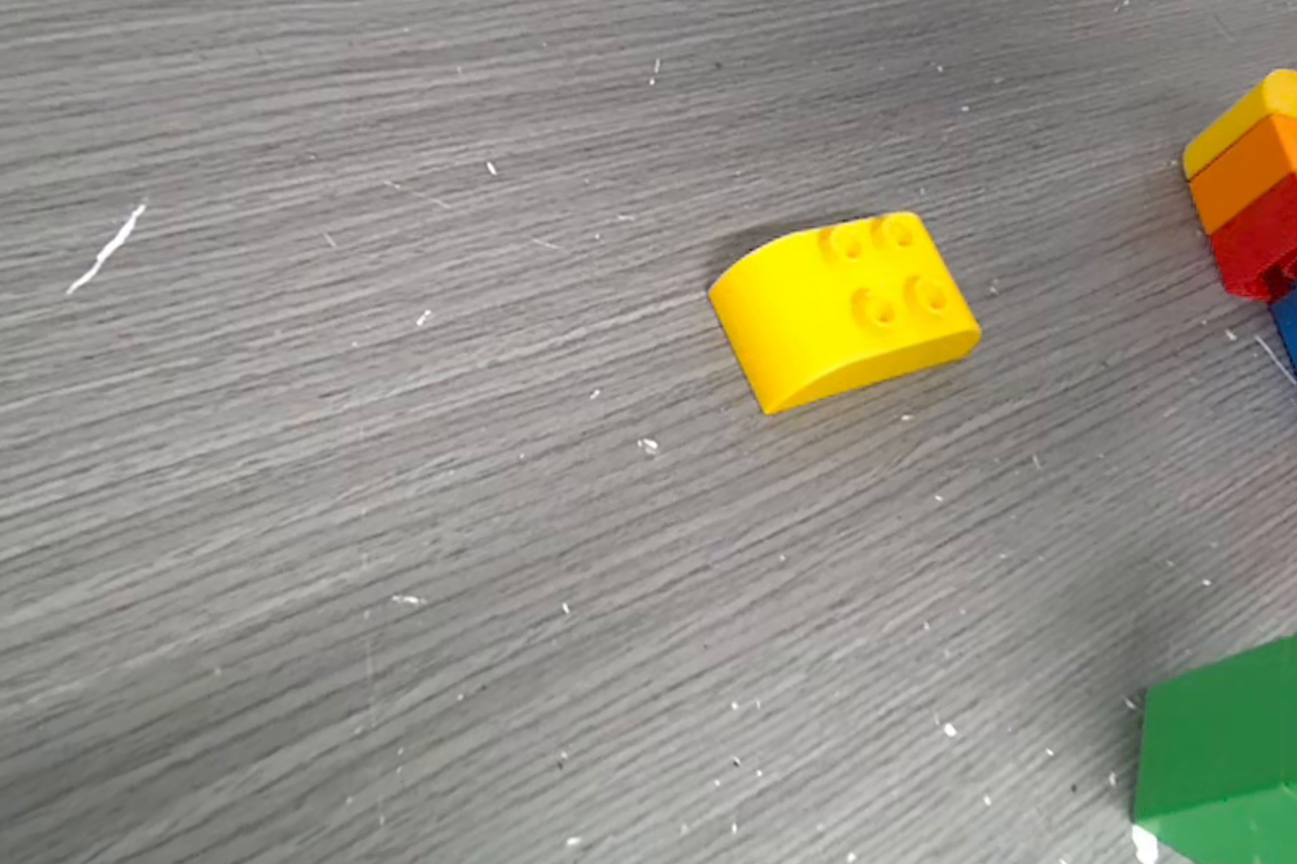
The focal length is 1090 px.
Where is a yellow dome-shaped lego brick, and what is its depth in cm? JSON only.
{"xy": [838, 311], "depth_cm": 24.0}
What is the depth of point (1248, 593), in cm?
27.3
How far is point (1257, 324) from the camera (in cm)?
32.3
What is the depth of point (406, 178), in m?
0.24
